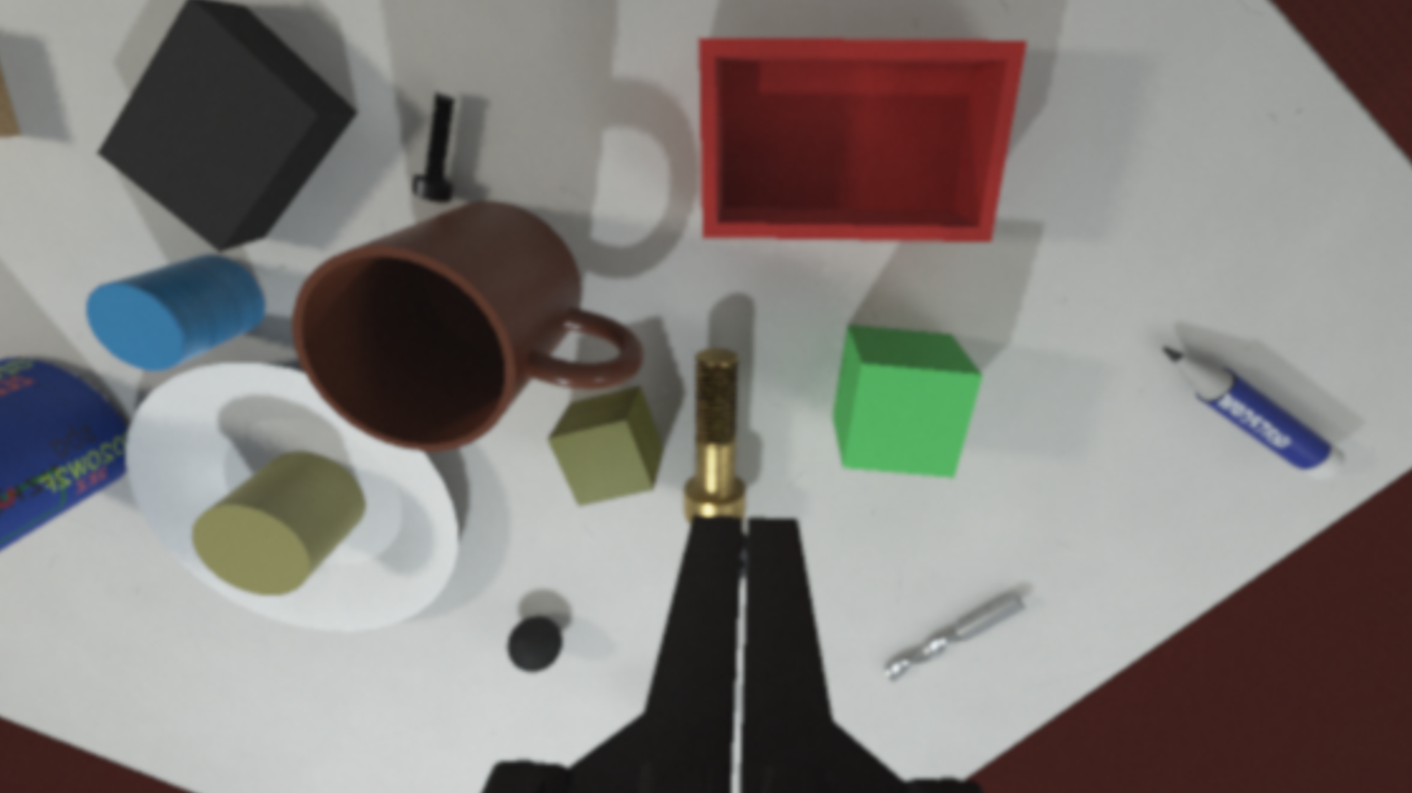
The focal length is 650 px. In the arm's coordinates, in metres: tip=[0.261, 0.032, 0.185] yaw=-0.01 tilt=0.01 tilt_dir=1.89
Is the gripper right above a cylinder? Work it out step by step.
Cylinder: pixel (175, 311)
Spot straight below the gripper: (755, 261)
Error right in the image ≈ -0.225 m
Error up in the image ≈ -0.016 m
Image right, in the arm's axes = (cos(yaw), sin(yaw)) = (cos(-0.01), sin(-0.01)) = (1.000, -0.010)
Image up, in the arm's axes = (-sin(yaw), cos(yaw)) = (0.010, 1.000)
Move = error right × image right + error up × image up = -0.225 × (1.000, -0.010) + (-0.016) × (0.010, 1.000) = (-0.225, -0.014) m
New position = tip + move = (0.261, 0.032) + (-0.225, -0.014) = (0.036, 0.018) m
Length of the move = √((-0.225)² + (-0.014)²) = 0.225 m
Lined up (within 0.02 m)? 0.225 ≥ 0.02, so no
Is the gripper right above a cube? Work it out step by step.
Cube: pixel (903, 400)
Spot straight below the gripper: (755, 261)
Error right in the image ≈ 0.061 m
Error up in the image ≈ -0.041 m
Image right, in the arm's axes = (cos(yaw), sin(yaw)) = (cos(-0.01), sin(-0.01)) = (1.000, -0.010)
Image up, in the arm's axes = (-sin(yaw), cos(yaw)) = (0.010, 1.000)
Move = error right × image right + error up × image up = 0.061 × (1.000, -0.010) + (-0.041) × (0.010, 1.000) = (0.061, -0.042) m
New position = tip + move = (0.261, 0.032) + (0.061, -0.042) = (0.322, -0.010) m
Length of the move = √(0.061² + (-0.042)²) = 0.074 m
Lined up (within 0.02 m)? 0.074 ≥ 0.02, so no
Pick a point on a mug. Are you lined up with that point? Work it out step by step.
Mug: pixel (435, 337)
Spot straight below the gripper: (755, 261)
Error right in the image ≈ -0.140 m
Error up in the image ≈ -0.033 m
Image right, in the arm's axes = (cos(yaw), sin(yaw)) = (cos(-0.01), sin(-0.01)) = (1.000, -0.010)
Image up, in the arm's axes = (-sin(yaw), cos(yaw)) = (0.010, 1.000)
Move = error right × image right + error up × image up = -0.140 × (1.000, -0.010) + (-0.033) × (0.010, 1.000) = (-0.140, -0.032) m
New position = tip + move = (0.261, 0.032) + (-0.140, -0.032) = (0.121, 0.000) m
Length of the move = √((-0.140)² + (-0.032)²) = 0.144 m
Lined up (within 0.02 m)? 0.144 ≥ 0.02, so no
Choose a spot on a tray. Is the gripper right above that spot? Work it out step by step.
Tray: pixel (855, 137)
Spot straight below the gripper: (755, 261)
Error right in the image ≈ 0.038 m
Error up in the image ≈ 0.052 m
Image right, in the arm's axes = (cos(yaw), sin(yaw)) = (cos(-0.01), sin(-0.01)) = (1.000, -0.010)
Image up, in the arm's axes = (-sin(yaw), cos(yaw)) = (0.010, 1.000)
Move = error right × image right + error up × image up = 0.038 × (1.000, -0.010) + 0.052 × (0.010, 1.000) = (0.039, 0.052) m
New position = tip + move = (0.261, 0.032) + (0.039, 0.052) = (0.300, 0.084) m
Length of the move = √(0.039² + 0.052²) = 0.065 m
Lined up (within 0.02 m)? 0.065 ≥ 0.02, so no
